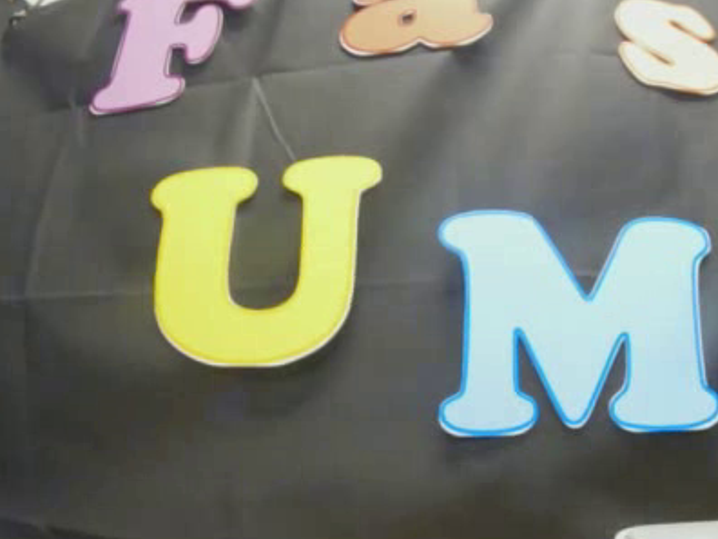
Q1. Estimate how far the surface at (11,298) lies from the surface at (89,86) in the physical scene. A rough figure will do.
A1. Around 49 centimetres

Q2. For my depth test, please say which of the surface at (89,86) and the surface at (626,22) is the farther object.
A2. The surface at (89,86)

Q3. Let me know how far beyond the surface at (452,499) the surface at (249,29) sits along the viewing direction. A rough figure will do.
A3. Around 32 centimetres

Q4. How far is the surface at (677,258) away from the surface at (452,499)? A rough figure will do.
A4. Around 50 centimetres

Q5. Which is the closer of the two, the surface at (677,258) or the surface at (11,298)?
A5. The surface at (677,258)

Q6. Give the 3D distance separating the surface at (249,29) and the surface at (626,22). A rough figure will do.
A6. Around 68 centimetres

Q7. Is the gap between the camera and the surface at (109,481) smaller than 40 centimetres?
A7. No

